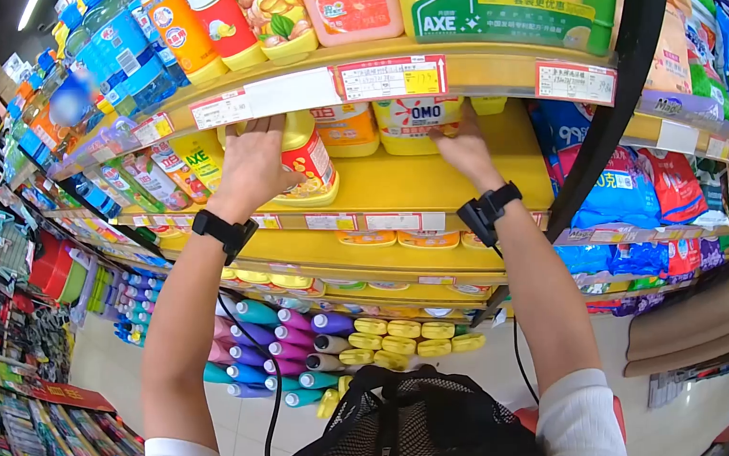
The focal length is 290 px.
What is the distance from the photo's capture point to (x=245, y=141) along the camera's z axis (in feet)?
1.06

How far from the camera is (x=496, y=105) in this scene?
1.591 feet

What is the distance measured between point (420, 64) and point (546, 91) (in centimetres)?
11.8

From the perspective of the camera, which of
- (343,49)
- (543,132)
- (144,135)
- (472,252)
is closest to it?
(343,49)

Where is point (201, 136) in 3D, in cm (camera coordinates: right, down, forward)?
(-26.1, -14.5, 40.1)

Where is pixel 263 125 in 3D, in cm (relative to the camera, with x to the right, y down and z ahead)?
(-12.5, -12.7, 33.2)

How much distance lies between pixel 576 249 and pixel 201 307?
2.502 feet

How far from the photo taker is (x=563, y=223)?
0.40 meters

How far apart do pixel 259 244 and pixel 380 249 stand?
0.33m

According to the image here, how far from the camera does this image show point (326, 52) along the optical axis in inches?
9.39

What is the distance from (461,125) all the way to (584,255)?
1.676ft

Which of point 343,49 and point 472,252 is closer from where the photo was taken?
point 343,49

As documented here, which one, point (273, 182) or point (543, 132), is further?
point (543, 132)

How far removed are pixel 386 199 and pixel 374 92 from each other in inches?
9.19

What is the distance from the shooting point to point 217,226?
0.933 feet

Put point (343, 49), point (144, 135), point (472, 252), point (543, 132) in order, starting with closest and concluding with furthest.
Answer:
point (343, 49) → point (144, 135) → point (543, 132) → point (472, 252)

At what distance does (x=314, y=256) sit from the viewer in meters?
0.77

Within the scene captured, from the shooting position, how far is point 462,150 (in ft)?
1.15

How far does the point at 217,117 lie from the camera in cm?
28.6

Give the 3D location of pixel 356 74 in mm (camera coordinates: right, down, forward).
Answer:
(-6, -135, 234)

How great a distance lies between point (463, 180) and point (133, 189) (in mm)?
685

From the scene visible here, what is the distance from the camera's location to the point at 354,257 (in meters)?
0.76
